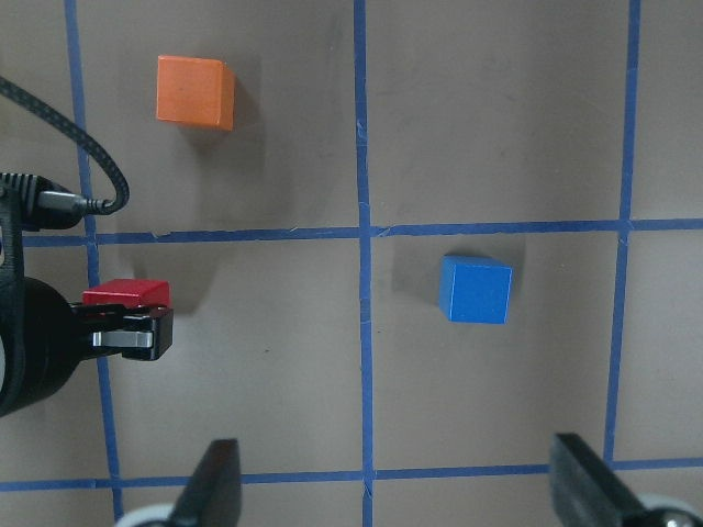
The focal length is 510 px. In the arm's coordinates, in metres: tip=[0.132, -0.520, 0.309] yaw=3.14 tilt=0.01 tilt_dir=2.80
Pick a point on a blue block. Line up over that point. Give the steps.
Blue block: pixel (475, 286)
Where the gripper would land: (363, 293)
Offset right in the image: about 0.092 m
Offset up in the image: about 0.011 m
Image right, in the arm's axes = (cos(yaw), sin(yaw)) = (cos(3.14), sin(3.14)) = (-1.000, 0.002)
Image up, in the arm's axes = (-sin(yaw), cos(yaw)) = (-0.002, -1.000)
Move = offset right * image right + offset up * image up = 0.092 * (-1.000, 0.002) + 0.011 * (-0.002, -1.000) = (-0.092, -0.011) m
Goal = tip + move = (0.132, -0.520) + (-0.092, -0.011) = (0.040, -0.531) m
Length of the move = sqrt((-0.092)^2 + (-0.011)^2) = 0.093 m
Lined up to begin with (within 0.02 m)? 0.093 >= 0.02, so no
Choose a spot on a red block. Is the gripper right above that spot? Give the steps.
Red block: pixel (133, 293)
Where the gripper would land: (363, 293)
Offset right in the image: about -0.183 m
Offset up in the image: about 0.015 m
Image right, in the arm's axes = (cos(yaw), sin(yaw)) = (cos(3.14), sin(3.14)) = (-1.000, 0.002)
Image up, in the arm's axes = (-sin(yaw), cos(yaw)) = (-0.002, -1.000)
Move = offset right * image right + offset up * image up = -0.183 * (-1.000, 0.002) + 0.015 * (-0.002, -1.000) = (0.183, -0.015) m
Goal = tip + move = (0.132, -0.520) + (0.183, -0.015) = (0.315, -0.535) m
Length of the move = sqrt(0.183^2 + (-0.015)^2) = 0.184 m
Lined up (within 0.02 m)? 0.184 >= 0.02, so no
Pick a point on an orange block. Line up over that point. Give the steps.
Orange block: pixel (193, 87)
Where the gripper would land: (363, 293)
Offset right in the image: about -0.129 m
Offset up in the image: about 0.173 m
Image right, in the arm's axes = (cos(yaw), sin(yaw)) = (cos(3.14), sin(3.14)) = (-1.000, 0.002)
Image up, in the arm's axes = (-sin(yaw), cos(yaw)) = (-0.002, -1.000)
Move = offset right * image right + offset up * image up = -0.129 * (-1.000, 0.002) + 0.173 * (-0.002, -1.000) = (0.129, -0.173) m
Goal = tip + move = (0.132, -0.520) + (0.129, -0.173) = (0.261, -0.693) m
Length of the move = sqrt(0.129^2 + (-0.173)^2) = 0.216 m
Lined up to begin with (within 0.02 m)? 0.216 >= 0.02, so no
